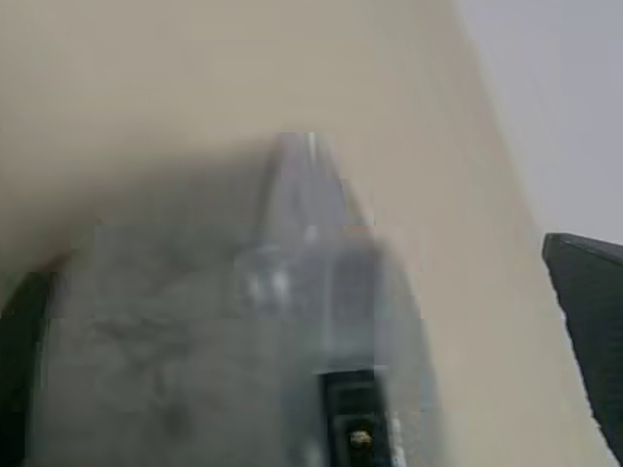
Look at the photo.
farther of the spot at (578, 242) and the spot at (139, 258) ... the spot at (578, 242)
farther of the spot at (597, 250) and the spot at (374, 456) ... the spot at (597, 250)
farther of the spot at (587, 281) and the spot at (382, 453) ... the spot at (587, 281)
